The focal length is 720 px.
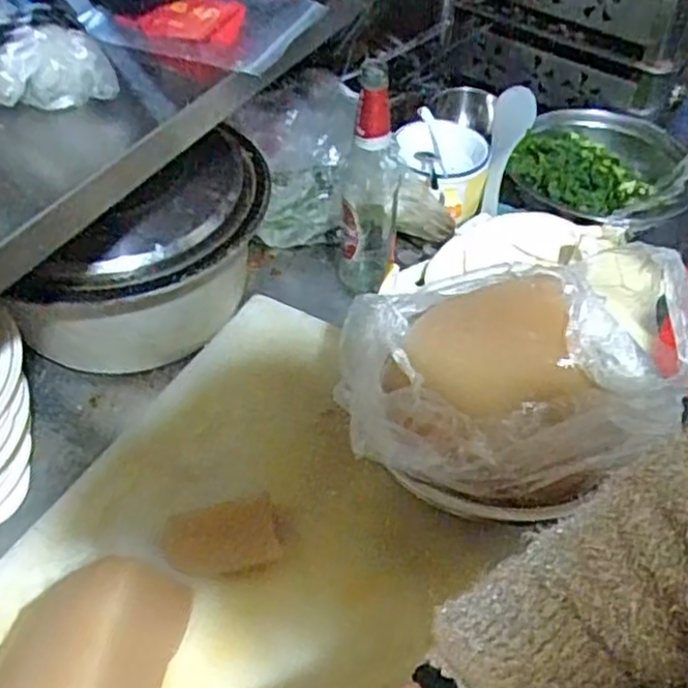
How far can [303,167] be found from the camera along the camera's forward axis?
82.3 centimetres

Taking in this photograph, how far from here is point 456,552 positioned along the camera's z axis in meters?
0.608

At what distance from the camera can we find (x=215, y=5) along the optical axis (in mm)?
646

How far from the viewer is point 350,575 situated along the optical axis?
598 millimetres

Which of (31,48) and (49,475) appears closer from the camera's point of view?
(31,48)

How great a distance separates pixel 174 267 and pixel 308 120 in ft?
0.841

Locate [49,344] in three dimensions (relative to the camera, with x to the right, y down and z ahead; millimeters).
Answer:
(-299, 1, 756)

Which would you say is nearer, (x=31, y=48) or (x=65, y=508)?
(x=31, y=48)

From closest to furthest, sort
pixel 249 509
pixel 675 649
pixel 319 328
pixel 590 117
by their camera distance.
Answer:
pixel 675 649
pixel 249 509
pixel 319 328
pixel 590 117

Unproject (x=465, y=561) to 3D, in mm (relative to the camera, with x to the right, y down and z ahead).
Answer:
(103, 185, 599)

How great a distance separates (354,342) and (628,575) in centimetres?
34.9

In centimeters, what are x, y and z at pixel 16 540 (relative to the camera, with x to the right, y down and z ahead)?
(-30.3, 18.2, 67.5)

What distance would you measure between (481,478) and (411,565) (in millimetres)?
107

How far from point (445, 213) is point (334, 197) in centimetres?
13.5

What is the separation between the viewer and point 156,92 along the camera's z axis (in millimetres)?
606

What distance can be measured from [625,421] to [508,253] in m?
0.351

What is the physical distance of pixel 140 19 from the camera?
25.80 inches

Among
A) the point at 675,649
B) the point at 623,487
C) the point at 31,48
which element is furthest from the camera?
the point at 31,48

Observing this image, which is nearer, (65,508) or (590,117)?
(65,508)

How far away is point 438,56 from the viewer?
1.048m

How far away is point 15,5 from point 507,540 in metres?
0.557

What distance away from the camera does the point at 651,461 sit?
0.392 metres

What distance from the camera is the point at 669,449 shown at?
1.275 ft
